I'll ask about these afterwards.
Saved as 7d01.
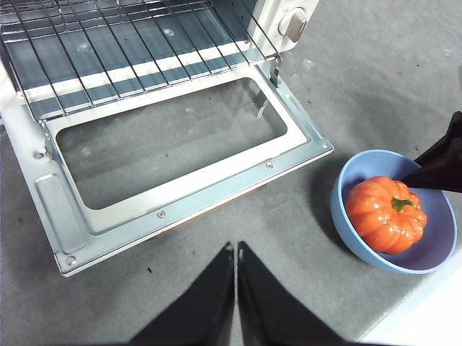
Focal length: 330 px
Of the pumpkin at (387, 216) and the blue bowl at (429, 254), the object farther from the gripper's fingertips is the blue bowl.
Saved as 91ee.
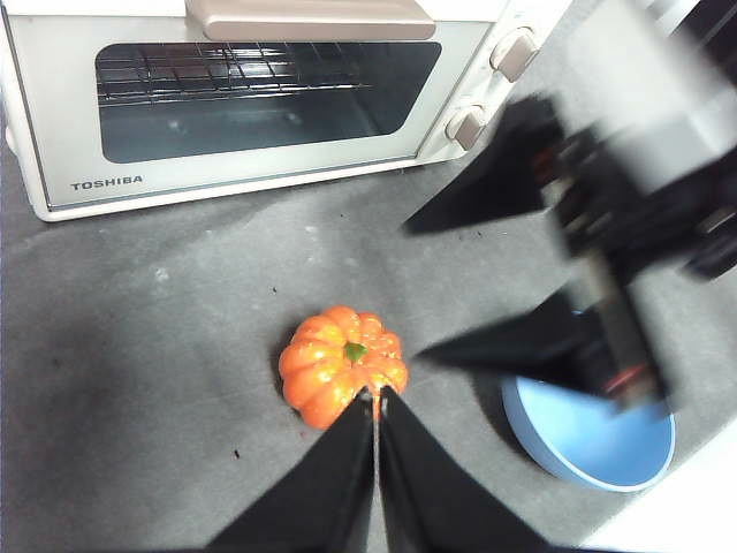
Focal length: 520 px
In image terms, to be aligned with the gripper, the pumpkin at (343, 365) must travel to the right.
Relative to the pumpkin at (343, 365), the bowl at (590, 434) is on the right in the image.
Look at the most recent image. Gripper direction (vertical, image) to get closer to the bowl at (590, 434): down.
